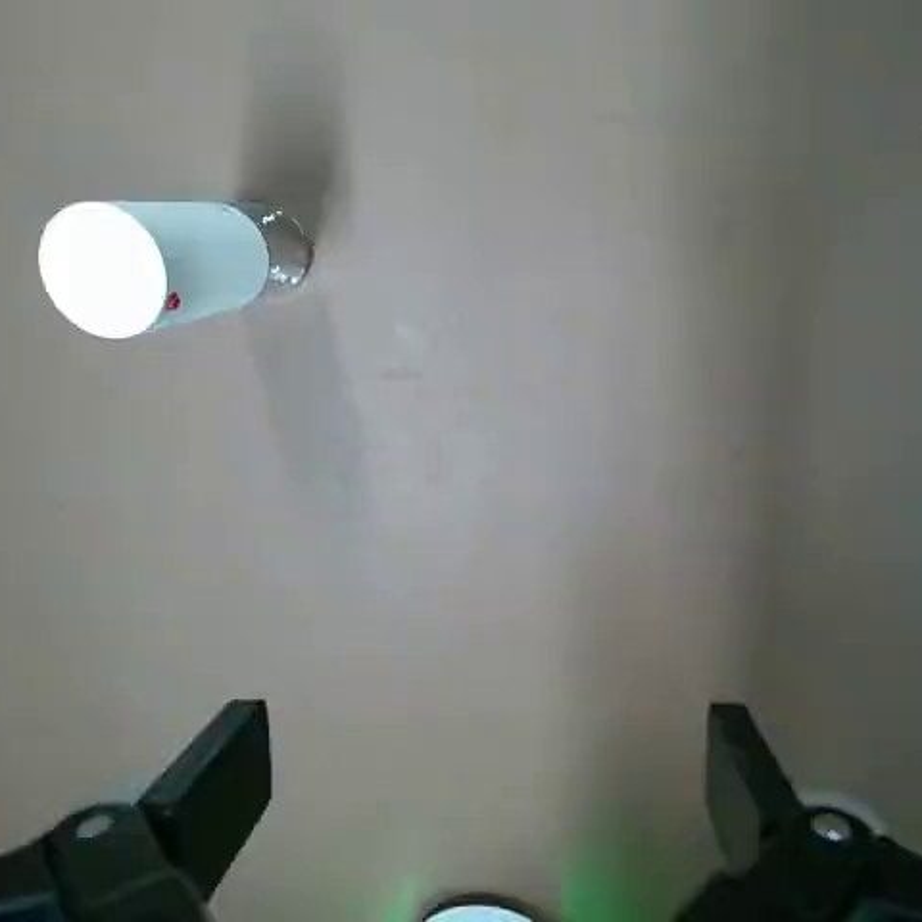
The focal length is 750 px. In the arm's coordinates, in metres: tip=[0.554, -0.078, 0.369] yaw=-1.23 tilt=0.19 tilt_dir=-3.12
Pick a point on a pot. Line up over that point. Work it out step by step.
Pot: at (164, 267)
Spot straight below the gripper: (562, 381)
Offset right in the image ≈ -0.170 m
Offset up in the image ≈ 0.085 m
Image right, in the arm's axes = (cos(yaw), sin(yaw)) = (cos(-1.23), sin(-1.23)) = (0.334, -0.942)
Image up, in the arm's axes = (-sin(yaw), cos(yaw)) = (0.942, 0.334)
Move = offset right × image right + offset up × image up = -0.170 × (0.334, -0.942) + 0.085 × (0.942, 0.334) = (0.023, 0.189) m
Goal = tip + move = (0.554, -0.078) + (0.023, 0.189) = (0.577, 0.111) m
Length of the move = √(0.023² + 0.189²) = 0.190 m
Lined up to begin with (within 0.02 m)? 0.190 ≥ 0.02, so no
